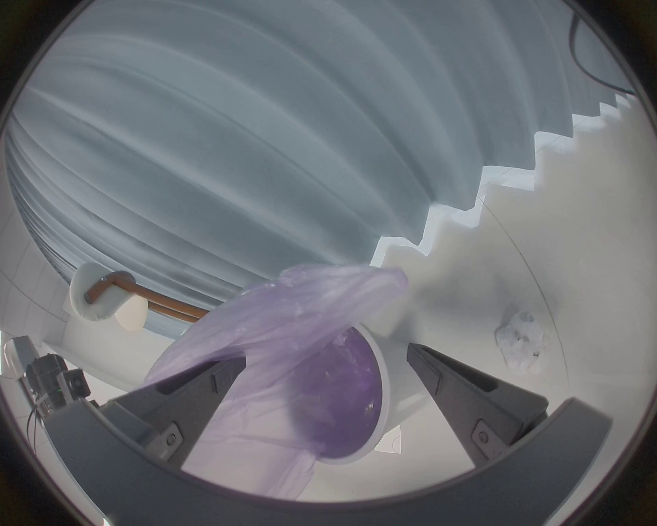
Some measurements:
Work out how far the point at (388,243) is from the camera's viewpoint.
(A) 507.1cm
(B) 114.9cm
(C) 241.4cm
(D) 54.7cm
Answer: D
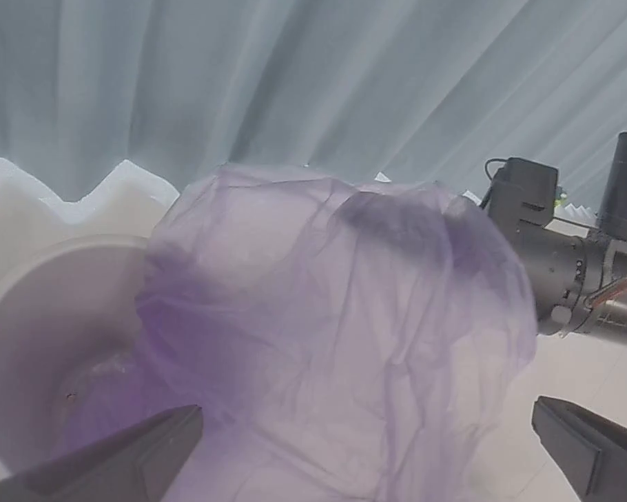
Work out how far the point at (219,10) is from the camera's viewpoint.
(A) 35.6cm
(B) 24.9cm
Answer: A
